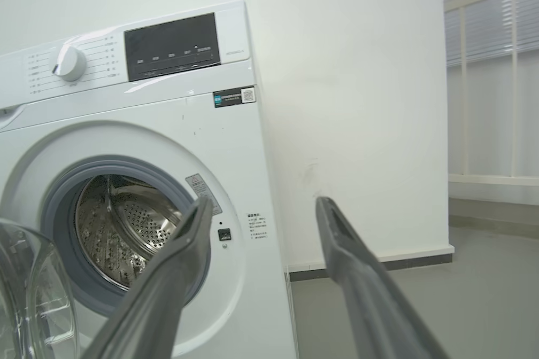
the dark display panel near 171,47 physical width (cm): 8.0
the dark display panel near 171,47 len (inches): 5.9
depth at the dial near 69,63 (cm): 41.4
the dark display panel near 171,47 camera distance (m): 0.410
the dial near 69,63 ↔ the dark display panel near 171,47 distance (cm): 16.6
